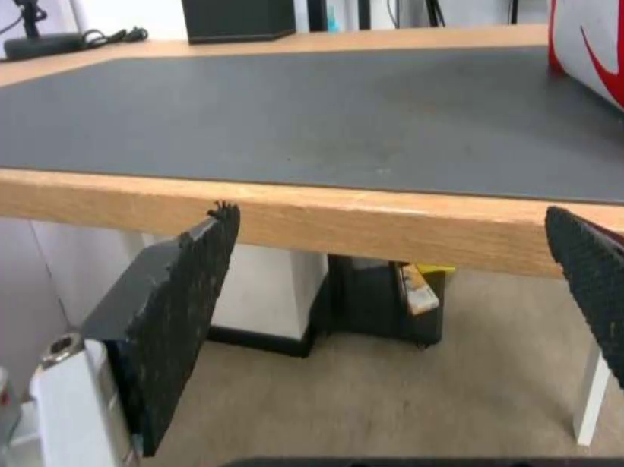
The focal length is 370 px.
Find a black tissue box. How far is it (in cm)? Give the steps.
Location: (248, 7)
Edges: (184, 13), (293, 4)
Size in pixels = √((293 − 184)² + (13 − 4)²) = 109 px
True size ≈ 22.4 cm
Distance = focal length × true size / size in pixels = 370 × 22.4 / 109 = 76.0 cm
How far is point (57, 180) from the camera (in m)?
0.29
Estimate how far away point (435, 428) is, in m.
0.99
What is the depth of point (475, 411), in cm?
101.7
